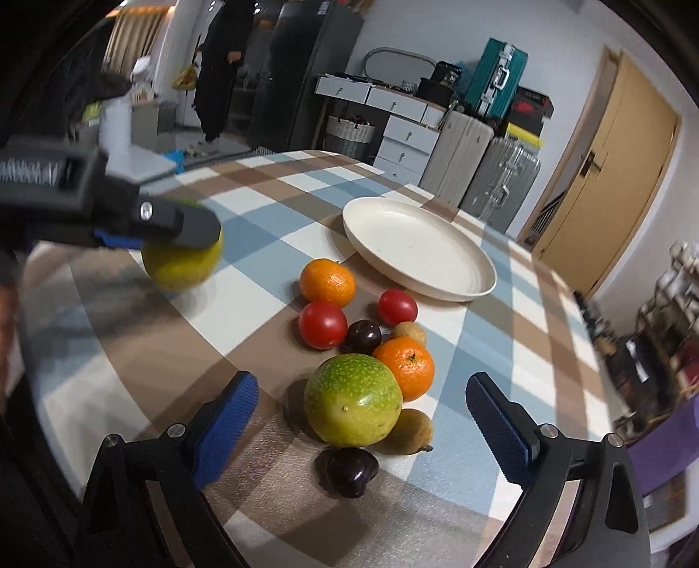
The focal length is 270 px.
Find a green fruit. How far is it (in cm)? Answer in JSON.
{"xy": [353, 397], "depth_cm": 10.9}
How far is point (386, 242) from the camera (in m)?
0.314
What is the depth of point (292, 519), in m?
0.096
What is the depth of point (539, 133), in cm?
119.6
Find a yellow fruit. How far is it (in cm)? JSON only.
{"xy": [175, 269], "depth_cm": 10.4}
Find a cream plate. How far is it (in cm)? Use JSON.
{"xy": [411, 245], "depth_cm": 32.8}
